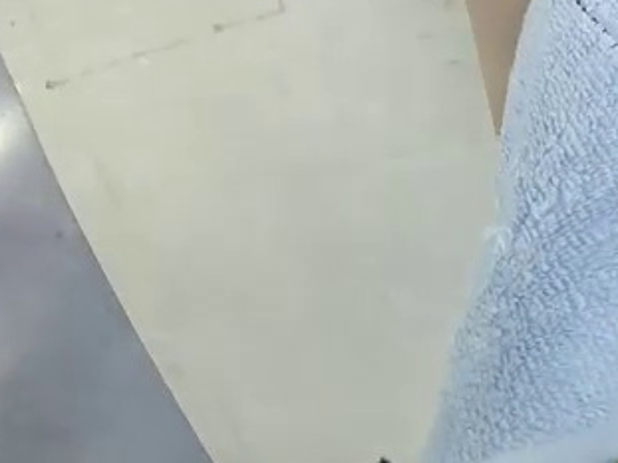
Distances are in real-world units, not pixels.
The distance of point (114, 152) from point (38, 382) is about 0.91 m.
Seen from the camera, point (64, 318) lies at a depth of 1.78 m.
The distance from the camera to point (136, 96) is 1.34 m.
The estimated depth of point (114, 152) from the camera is 1.42 m.
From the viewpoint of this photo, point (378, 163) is 1.26 m away.
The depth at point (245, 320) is 1.57 m.
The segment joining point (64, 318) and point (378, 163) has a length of 0.97 m.
